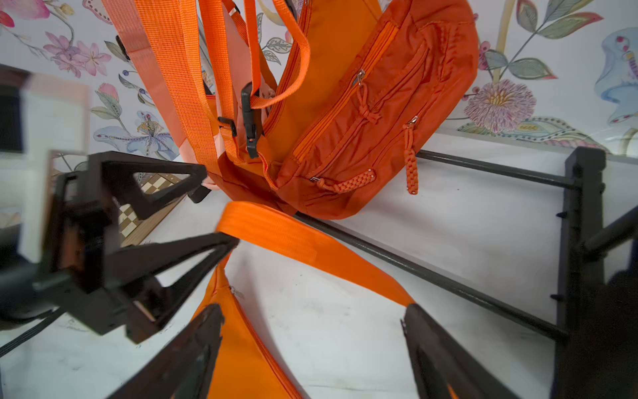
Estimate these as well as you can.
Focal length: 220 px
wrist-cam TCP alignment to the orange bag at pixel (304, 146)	Left 0.5 inches, then up 0.3 inches.
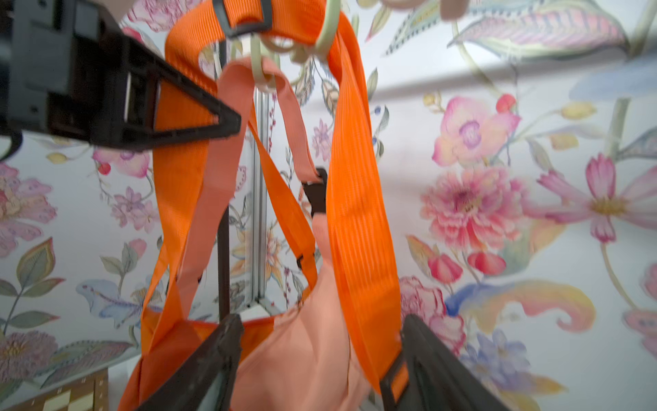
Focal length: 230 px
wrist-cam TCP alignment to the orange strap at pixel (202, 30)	Left 3.2 inches, then up 4.4 inches.
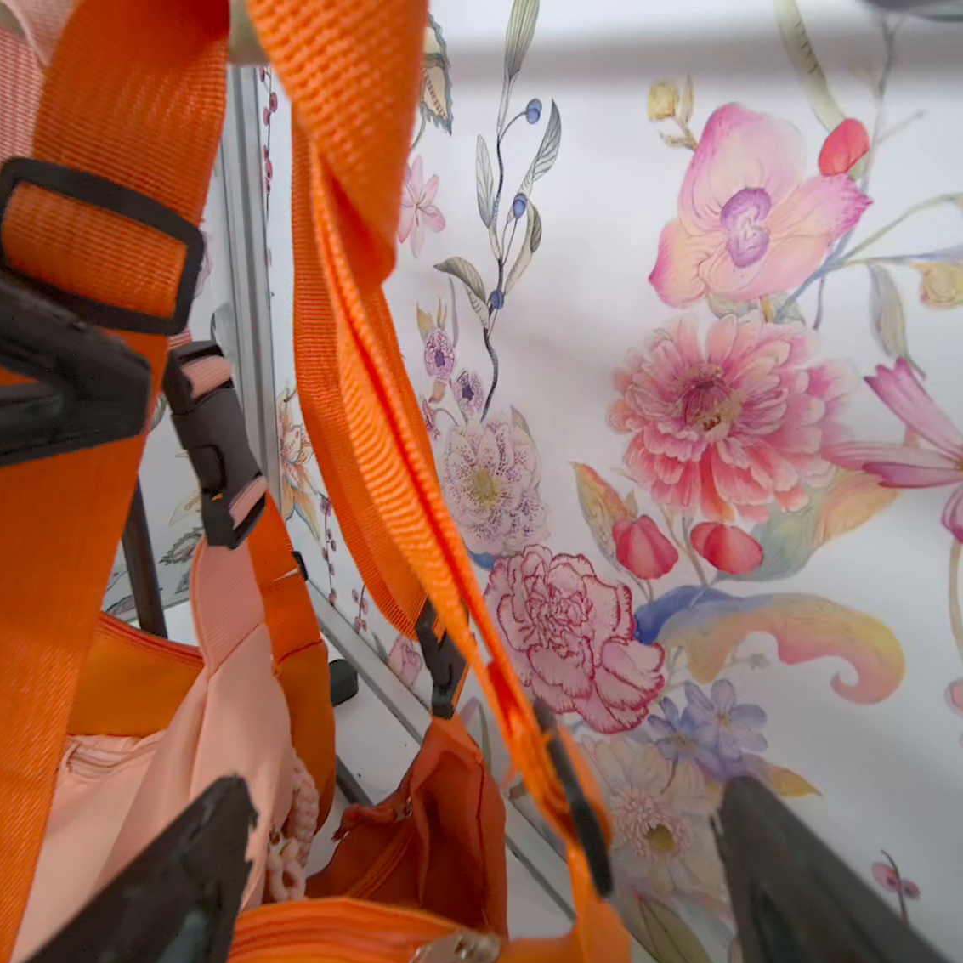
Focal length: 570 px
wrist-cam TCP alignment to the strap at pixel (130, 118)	Left 3.2 inches, then up 3.9 inches.
